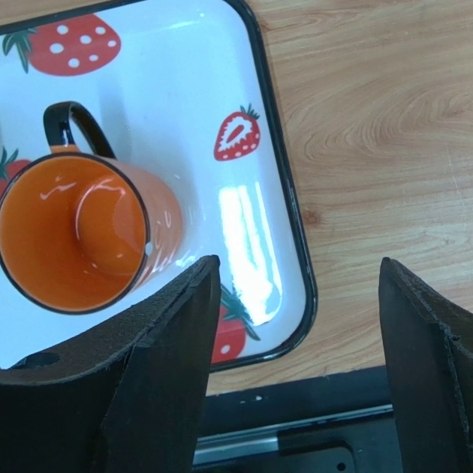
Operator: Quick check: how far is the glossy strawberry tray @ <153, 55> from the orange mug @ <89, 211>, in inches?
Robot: 4.7 in
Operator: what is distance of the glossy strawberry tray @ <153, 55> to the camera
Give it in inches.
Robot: 13.7 in
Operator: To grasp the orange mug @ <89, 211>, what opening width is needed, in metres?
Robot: 0.091 m
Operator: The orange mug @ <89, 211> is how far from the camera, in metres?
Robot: 0.343 m
